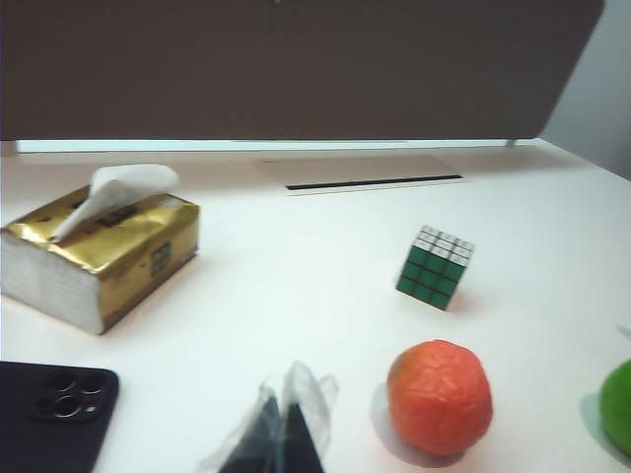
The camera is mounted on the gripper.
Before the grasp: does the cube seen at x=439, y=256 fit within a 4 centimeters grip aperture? no
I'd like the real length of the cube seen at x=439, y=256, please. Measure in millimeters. About 77 millimeters, I think.
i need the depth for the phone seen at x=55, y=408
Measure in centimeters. Looks like 27.2 centimeters.
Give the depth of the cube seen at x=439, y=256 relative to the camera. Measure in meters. Its depth is about 0.442 meters.
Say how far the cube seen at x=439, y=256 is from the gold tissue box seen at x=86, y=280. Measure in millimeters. approx 308 millimeters
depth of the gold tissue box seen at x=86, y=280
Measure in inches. Around 12.5 inches.
